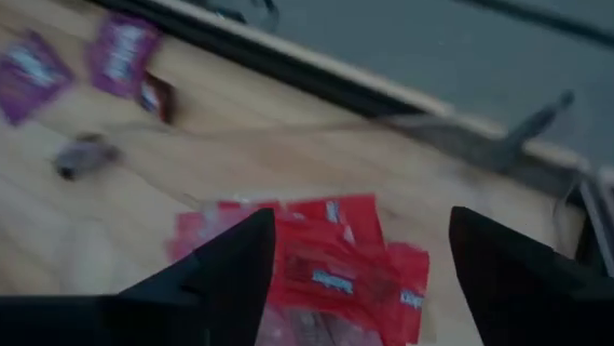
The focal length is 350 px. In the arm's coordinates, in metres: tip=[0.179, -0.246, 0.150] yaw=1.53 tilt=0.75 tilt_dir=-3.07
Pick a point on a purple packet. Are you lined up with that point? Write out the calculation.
Purple packet: at (27, 75)
Spot straight below the gripper: (357, 265)
Offset right in the image ≈ -0.314 m
Offset up in the image ≈ 0.178 m
Image right, in the arm's axes = (cos(yaw), sin(yaw)) = (cos(1.53), sin(1.53)) = (0.041, 0.999)
Image up, in the arm's axes = (-sin(yaw), cos(yaw)) = (-0.999, 0.041)
Move = offset right · image right + offset up · image up = -0.314 · (0.041, 0.999) + 0.178 · (-0.999, 0.041) = (-0.191, -0.306) m
Target = tip + move = (0.179, -0.246) + (-0.191, -0.306) = (-0.012, -0.552) m
Length of the move = √((-0.191)² + (-0.306)²) = 0.361 m
Lined up (within 0.02 m)? 0.361 ≥ 0.02, so no
